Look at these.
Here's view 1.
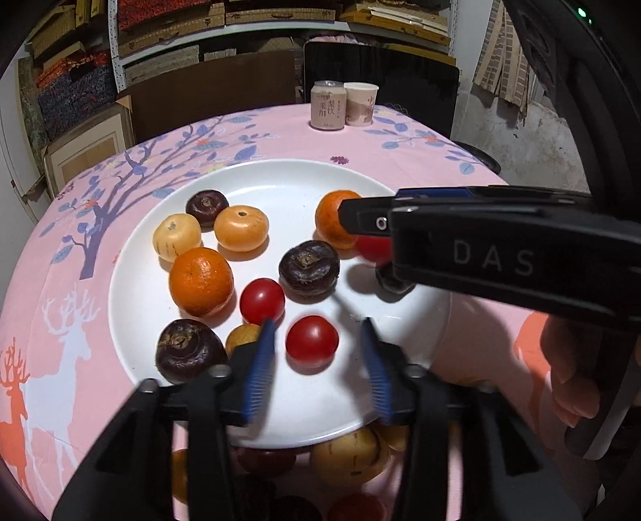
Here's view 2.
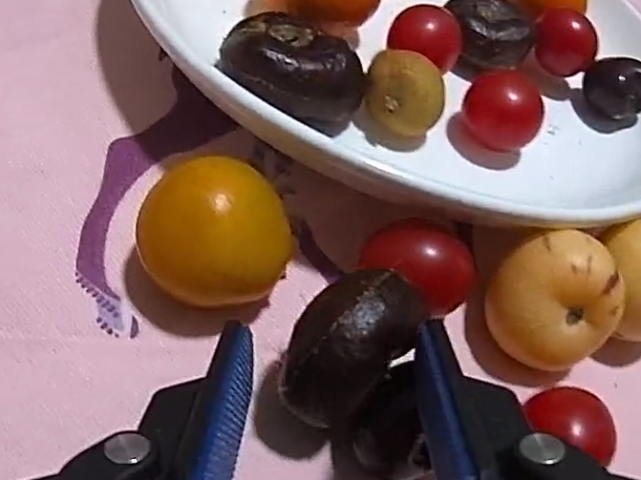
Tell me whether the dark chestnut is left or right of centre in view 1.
left
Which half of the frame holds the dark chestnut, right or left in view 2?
right
